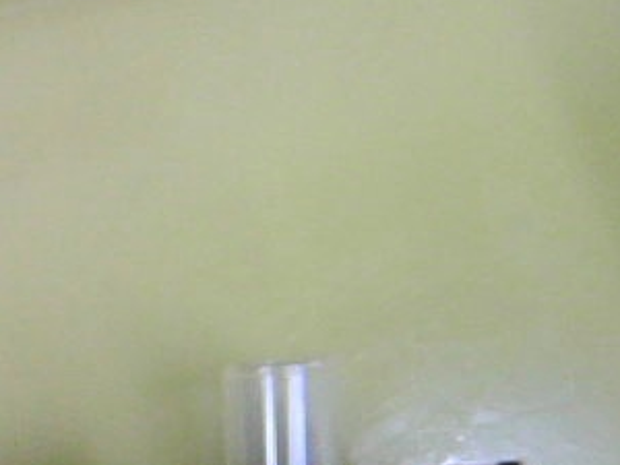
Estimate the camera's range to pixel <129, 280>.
0.167 metres
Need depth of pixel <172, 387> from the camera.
0.165 metres
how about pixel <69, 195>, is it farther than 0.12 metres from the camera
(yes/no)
yes
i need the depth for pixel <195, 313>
0.167 metres
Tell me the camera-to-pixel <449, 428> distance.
0.170 metres
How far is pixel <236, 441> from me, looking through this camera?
0.165 metres
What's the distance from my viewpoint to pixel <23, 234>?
0.168 metres
